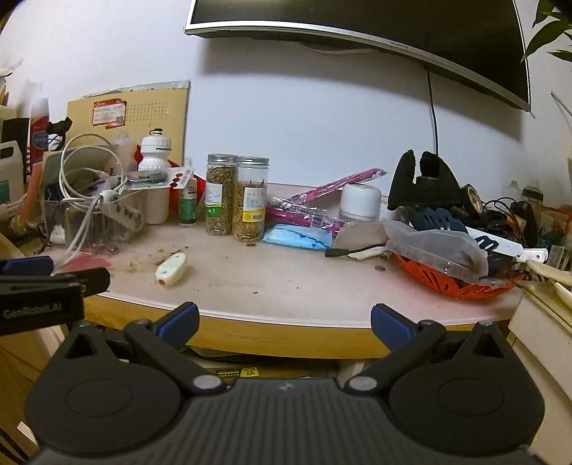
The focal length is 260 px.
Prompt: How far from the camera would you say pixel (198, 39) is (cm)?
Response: About 50.0 cm.

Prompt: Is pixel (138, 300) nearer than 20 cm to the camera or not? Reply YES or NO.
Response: NO.

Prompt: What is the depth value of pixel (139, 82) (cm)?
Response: About 52.9 cm.

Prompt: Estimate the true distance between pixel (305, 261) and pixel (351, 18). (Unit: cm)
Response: About 50.9 cm.

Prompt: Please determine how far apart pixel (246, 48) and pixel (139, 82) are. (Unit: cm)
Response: About 29.2 cm.

